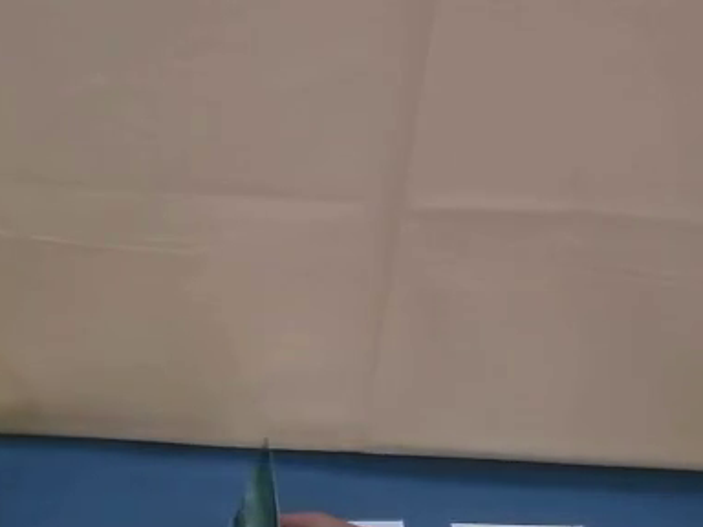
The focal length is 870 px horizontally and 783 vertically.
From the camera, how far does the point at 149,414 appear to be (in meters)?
0.664

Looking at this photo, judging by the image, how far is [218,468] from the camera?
0.699 meters

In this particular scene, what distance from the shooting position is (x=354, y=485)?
27.11 inches

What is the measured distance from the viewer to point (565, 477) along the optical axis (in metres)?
0.727

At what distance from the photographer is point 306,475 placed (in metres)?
0.690

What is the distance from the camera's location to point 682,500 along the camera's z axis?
0.724 m

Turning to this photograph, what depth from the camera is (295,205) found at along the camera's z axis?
0.562 m

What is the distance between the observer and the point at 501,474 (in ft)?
2.363
